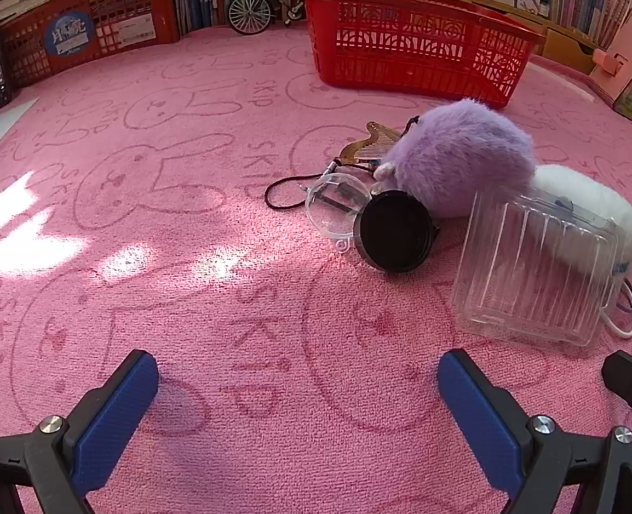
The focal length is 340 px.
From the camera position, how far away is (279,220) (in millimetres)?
156

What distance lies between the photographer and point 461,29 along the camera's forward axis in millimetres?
195

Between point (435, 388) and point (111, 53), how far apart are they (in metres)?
0.570

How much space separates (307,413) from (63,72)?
58.6cm

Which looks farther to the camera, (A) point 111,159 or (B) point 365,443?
(A) point 111,159

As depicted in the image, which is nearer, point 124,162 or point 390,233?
point 390,233

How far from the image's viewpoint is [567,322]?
4.77 inches

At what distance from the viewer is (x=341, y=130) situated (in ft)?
0.682

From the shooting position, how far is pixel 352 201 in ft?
0.537

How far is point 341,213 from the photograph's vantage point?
0.522 ft

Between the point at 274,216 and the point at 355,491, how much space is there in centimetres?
12.1

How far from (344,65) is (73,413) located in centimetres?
27.3

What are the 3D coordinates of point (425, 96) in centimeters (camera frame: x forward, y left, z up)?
(25.2, -9.5, 13.5)

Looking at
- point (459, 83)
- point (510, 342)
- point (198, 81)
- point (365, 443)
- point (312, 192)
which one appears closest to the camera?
point (365, 443)

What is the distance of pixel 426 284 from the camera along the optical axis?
0.136 meters

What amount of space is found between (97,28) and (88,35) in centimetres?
2.1

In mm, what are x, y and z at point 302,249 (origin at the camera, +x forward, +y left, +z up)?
(146, 6, 3)

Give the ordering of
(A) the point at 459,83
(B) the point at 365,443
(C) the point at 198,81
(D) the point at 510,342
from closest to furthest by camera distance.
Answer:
(B) the point at 365,443, (D) the point at 510,342, (A) the point at 459,83, (C) the point at 198,81

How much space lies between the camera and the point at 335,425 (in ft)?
0.331

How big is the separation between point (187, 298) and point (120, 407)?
0.060m

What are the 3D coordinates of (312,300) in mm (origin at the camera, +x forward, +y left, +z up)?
(130, 1, -17)

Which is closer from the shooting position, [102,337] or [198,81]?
[102,337]

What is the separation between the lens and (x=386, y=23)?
199mm
